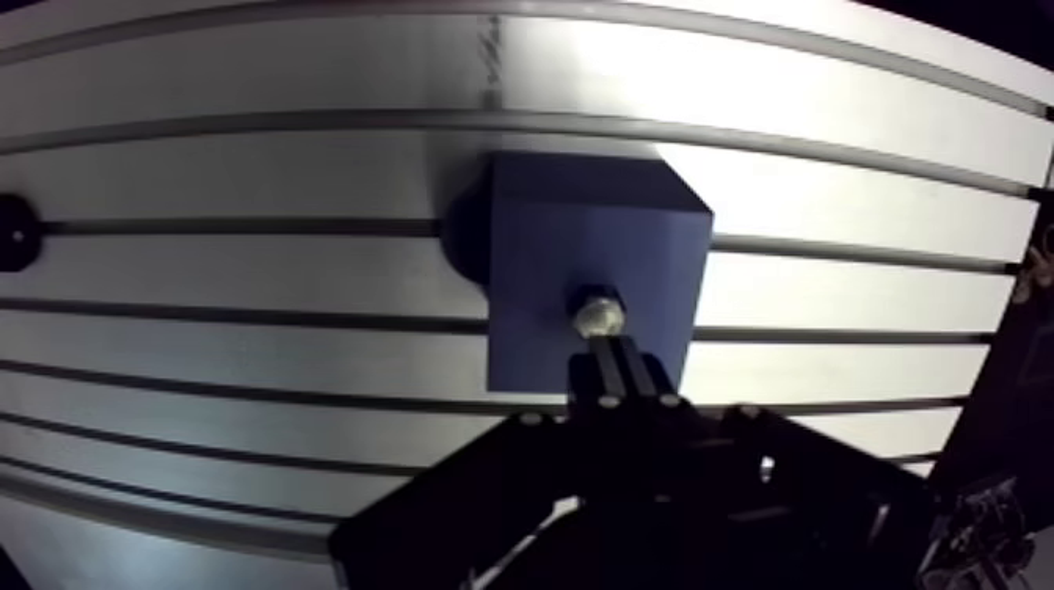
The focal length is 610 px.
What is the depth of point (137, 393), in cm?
31.5
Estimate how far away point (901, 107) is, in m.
0.234
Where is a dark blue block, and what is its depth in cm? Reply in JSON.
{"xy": [601, 222], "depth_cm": 19.1}
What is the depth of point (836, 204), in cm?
25.9
